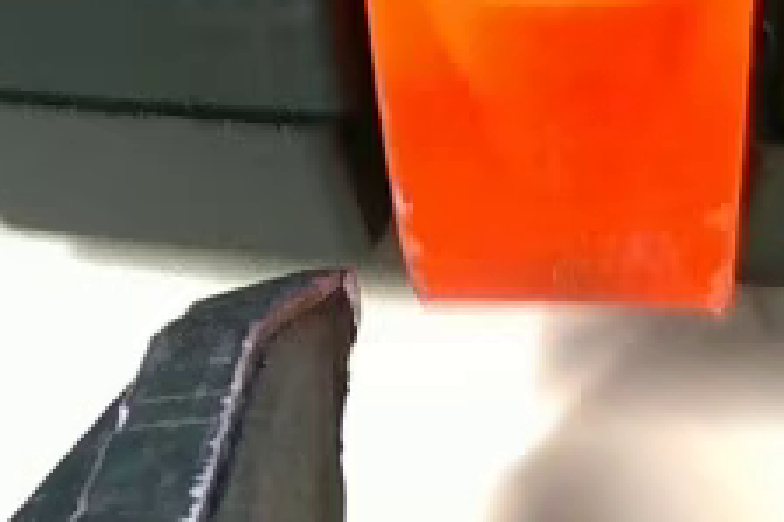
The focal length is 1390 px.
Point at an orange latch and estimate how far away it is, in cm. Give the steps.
Pixel: (547, 75)
Endpoints: (374, 94), (749, 98)
Apparent span = √((749 − 374)² + (98 − 94)²) = 375 px
Physical span ≈ 2.6 cm
Depth = focal length × physical span ÷ apparent span = 1390 × 2.6 ÷ 375 = 9.6 cm
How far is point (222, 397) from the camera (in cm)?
7.4
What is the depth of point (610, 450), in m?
0.13
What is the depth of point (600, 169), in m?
0.10
